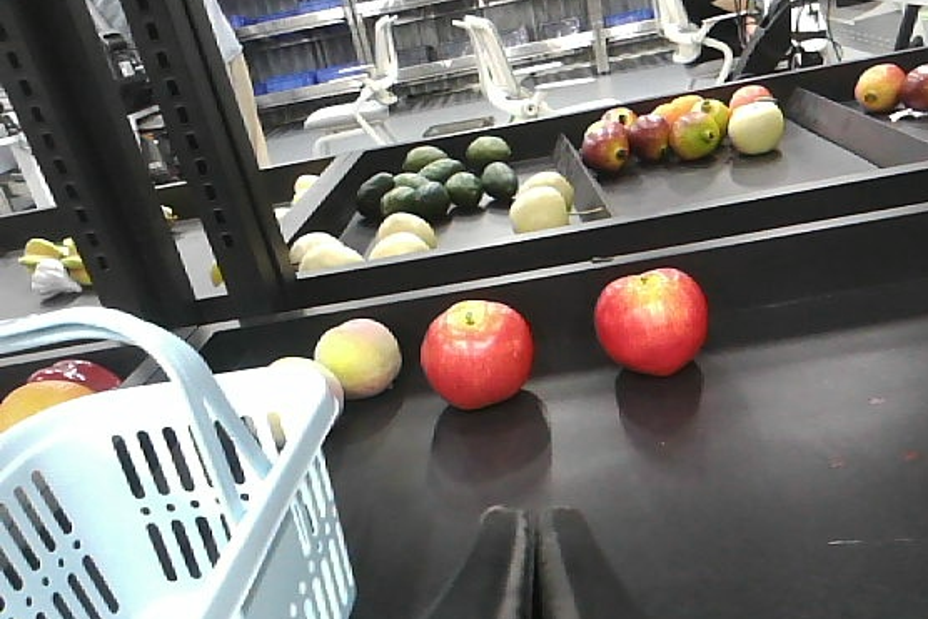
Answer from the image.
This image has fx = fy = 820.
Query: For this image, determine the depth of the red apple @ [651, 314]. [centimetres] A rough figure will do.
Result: about 68 cm
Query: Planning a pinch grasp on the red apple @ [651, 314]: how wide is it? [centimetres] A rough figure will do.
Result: about 9 cm
